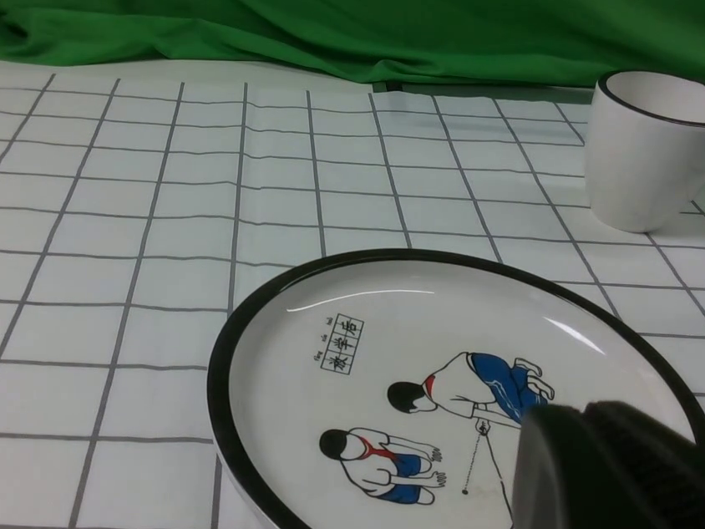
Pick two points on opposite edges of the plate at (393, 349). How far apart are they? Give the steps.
Real span ≈ 18.6 cm
Opposite edges: (208, 404), (697, 404)
Apparent span = 697 - 208 = 489 px
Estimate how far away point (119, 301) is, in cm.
34.8
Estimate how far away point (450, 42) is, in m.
0.609
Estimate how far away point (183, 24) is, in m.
0.602
